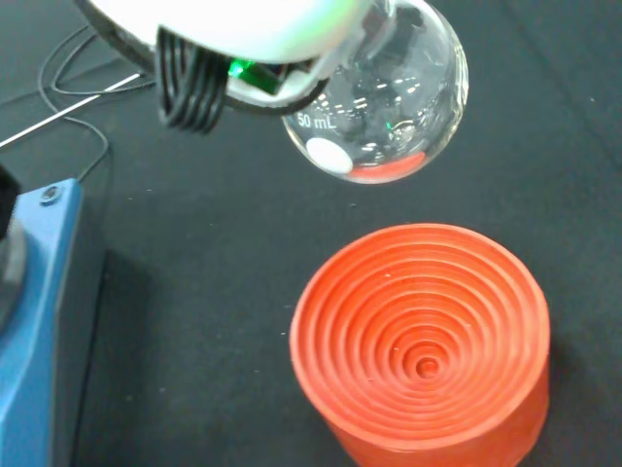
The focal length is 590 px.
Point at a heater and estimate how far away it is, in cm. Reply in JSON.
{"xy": [39, 320], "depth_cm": 27.2}
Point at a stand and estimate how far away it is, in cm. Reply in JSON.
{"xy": [423, 350], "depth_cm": 25.8}
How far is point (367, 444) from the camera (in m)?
0.208
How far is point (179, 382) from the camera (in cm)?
29.7
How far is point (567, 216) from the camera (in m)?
0.299
